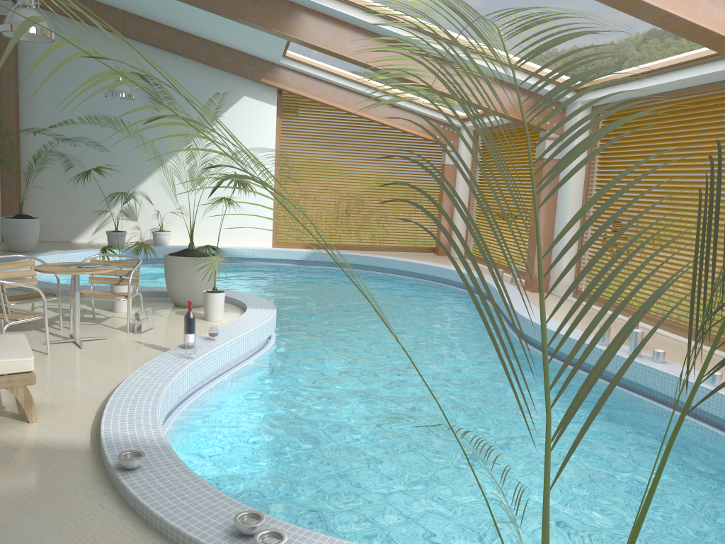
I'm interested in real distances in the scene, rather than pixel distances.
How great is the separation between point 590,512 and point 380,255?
1106cm

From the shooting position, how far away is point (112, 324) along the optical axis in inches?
265

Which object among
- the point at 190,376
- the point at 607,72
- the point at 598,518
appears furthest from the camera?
the point at 607,72

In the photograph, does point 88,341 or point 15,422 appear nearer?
point 15,422

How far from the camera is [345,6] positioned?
8799 mm

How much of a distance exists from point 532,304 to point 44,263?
6495 millimetres

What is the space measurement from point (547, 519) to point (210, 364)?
4.95 meters

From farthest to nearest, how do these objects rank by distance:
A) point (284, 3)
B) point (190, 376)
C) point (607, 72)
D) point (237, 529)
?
point (607, 72)
point (284, 3)
point (190, 376)
point (237, 529)

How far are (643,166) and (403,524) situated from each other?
7.06 m

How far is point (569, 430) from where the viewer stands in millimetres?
5108

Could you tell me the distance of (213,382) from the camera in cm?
580

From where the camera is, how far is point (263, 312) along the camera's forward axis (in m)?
7.35

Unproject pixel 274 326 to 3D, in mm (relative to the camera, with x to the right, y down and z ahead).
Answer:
(-1031, 642, 7341)

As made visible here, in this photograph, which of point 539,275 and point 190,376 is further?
point 190,376

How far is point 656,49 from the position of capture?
644 inches

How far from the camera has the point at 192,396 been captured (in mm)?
5400

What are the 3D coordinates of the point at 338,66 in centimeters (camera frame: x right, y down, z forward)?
(-84, -723, 2213)

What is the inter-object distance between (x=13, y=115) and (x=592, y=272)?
15.2 m

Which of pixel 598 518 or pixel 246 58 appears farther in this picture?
pixel 246 58

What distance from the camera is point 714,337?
714 centimetres

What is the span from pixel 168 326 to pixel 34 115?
30.0 ft

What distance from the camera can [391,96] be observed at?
1414 cm

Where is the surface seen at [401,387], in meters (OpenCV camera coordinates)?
(0.37, 1.09, 5.98)
